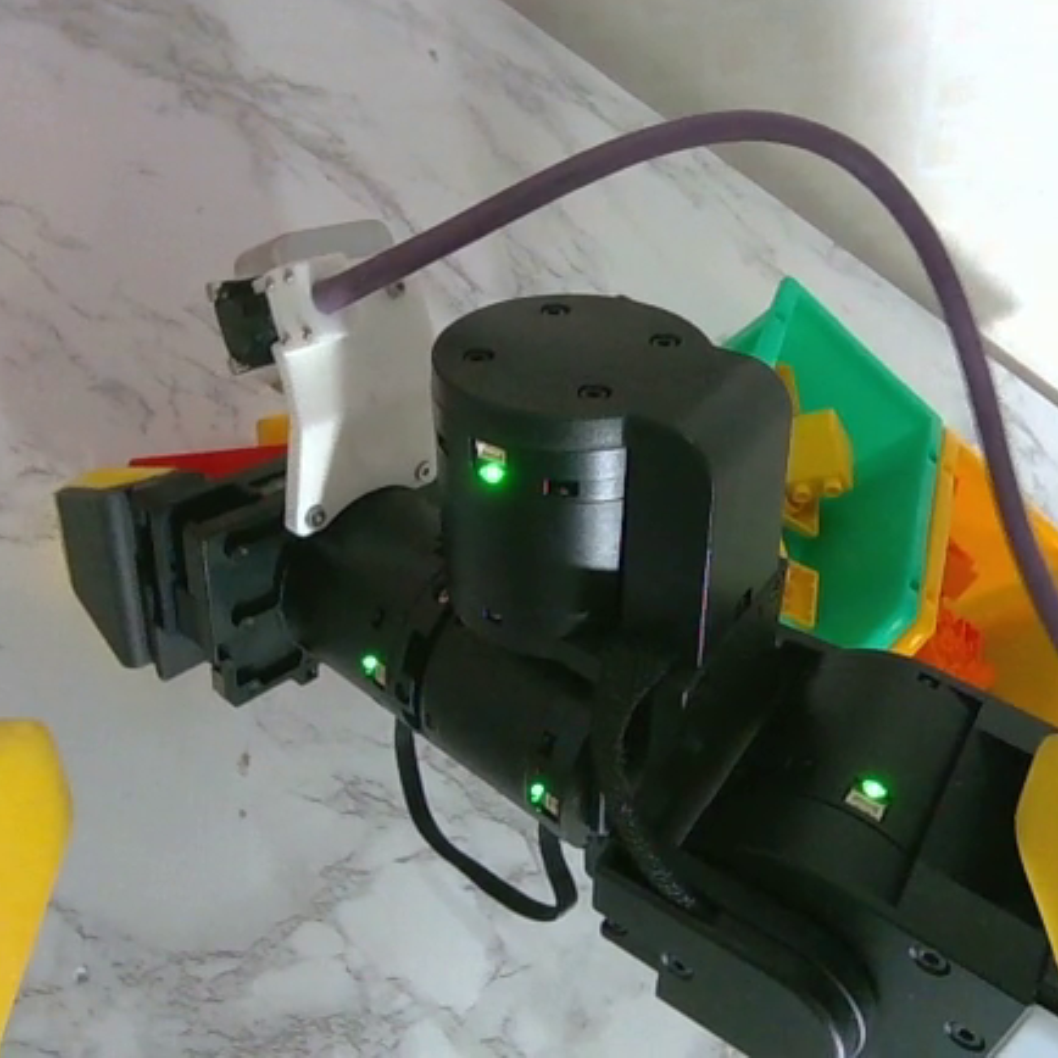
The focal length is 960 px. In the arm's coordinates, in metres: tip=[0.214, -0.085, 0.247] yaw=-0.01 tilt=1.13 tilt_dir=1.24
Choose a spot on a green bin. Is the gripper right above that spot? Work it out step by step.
Green bin: pixel (871, 547)
Where the gripper would land: (62, 915)
Offset right in the image ≈ 0.320 m
Offset up in the image ≈ 0.181 m
Image right, in the arm's axes = (cos(yaw), sin(yaw)) = (cos(-0.01), sin(-0.01)) = (1.000, -0.010)
Image up, in the arm's axes = (-sin(yaw), cos(yaw)) = (0.010, 1.000)
Move = offset right × image right + offset up × image up = 0.320 × (1.000, -0.010) + 0.181 × (0.010, 1.000) = (0.322, 0.178) m
Goal = tip + move = (0.214, -0.085) + (0.322, 0.178) = (0.536, 0.093) m
Length of the move = √(0.322² + 0.178²) = 0.368 m
Lined up (within 0.02 m)? 0.368 ≥ 0.02, so no
